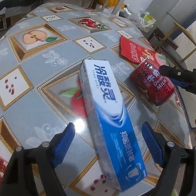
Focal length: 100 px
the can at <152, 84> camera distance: 17.4 cm
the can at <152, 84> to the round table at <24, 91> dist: 22.4 cm
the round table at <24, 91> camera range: 13.6 cm
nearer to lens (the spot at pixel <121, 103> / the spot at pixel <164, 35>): the spot at pixel <121, 103>
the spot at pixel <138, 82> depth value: 19.2 cm
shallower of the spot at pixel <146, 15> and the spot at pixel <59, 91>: the spot at pixel <59, 91>
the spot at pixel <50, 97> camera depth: 14.8 cm
